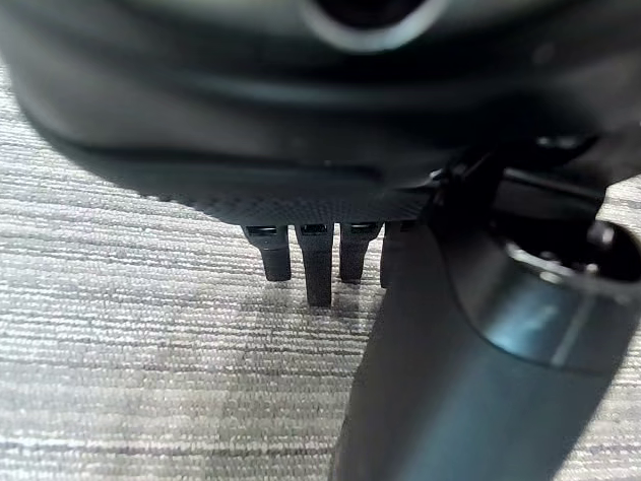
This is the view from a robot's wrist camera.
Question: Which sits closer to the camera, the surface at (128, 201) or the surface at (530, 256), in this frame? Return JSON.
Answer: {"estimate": "surface at (530, 256)"}

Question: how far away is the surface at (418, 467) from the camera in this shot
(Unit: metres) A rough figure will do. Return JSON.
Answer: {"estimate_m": 0.06}

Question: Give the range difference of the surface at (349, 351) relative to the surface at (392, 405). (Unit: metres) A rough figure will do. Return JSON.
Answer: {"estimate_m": 0.12}

